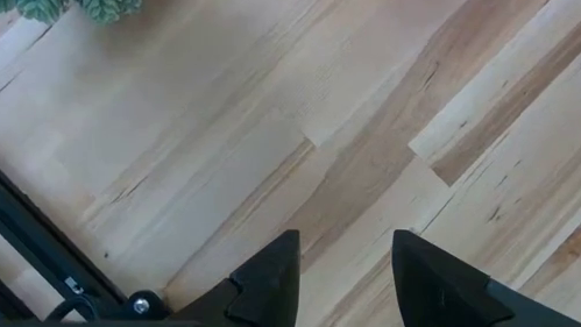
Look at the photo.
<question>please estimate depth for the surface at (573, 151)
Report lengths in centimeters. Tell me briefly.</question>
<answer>The surface at (573, 151) sits 26.6 centimeters from the camera.</answer>
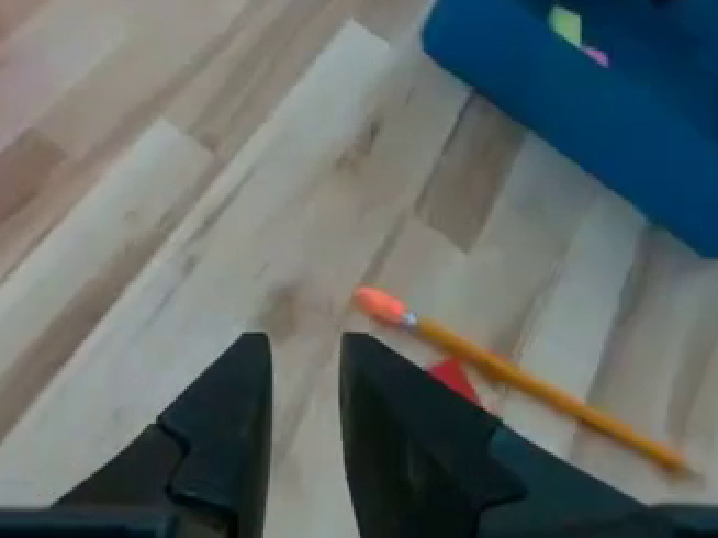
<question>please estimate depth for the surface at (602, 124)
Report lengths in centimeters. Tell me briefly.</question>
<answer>The surface at (602, 124) sits 43.3 centimeters from the camera.</answer>
